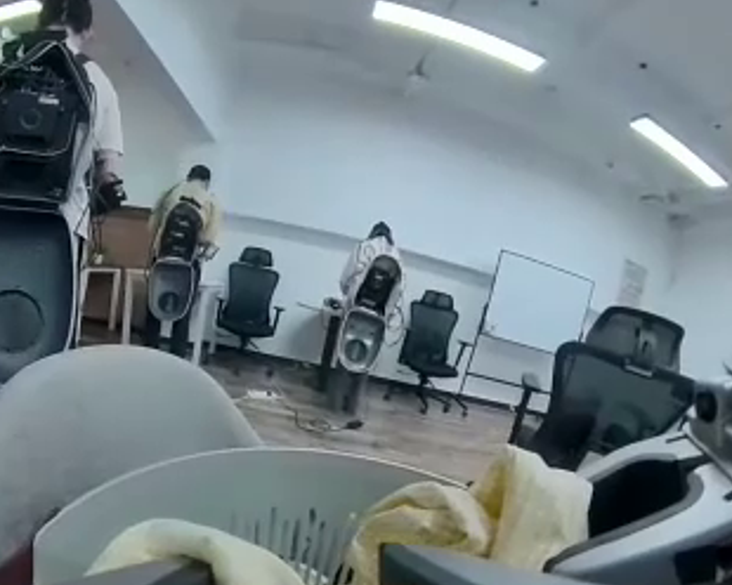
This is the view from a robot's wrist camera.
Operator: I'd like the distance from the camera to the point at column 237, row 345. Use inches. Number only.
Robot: 125.7
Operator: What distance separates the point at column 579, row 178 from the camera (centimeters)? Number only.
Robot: 374.6
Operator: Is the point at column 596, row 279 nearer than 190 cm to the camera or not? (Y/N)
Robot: N.
